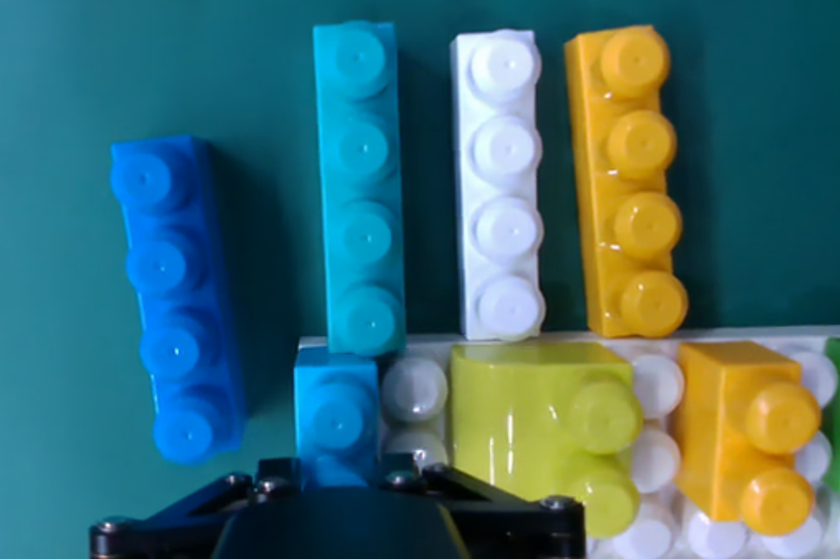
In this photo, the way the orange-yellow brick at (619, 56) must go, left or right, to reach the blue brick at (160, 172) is left.
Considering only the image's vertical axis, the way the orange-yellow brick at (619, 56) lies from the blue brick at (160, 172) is up.
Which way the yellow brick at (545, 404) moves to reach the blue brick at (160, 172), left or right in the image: left.
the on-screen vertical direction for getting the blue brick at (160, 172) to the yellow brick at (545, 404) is down
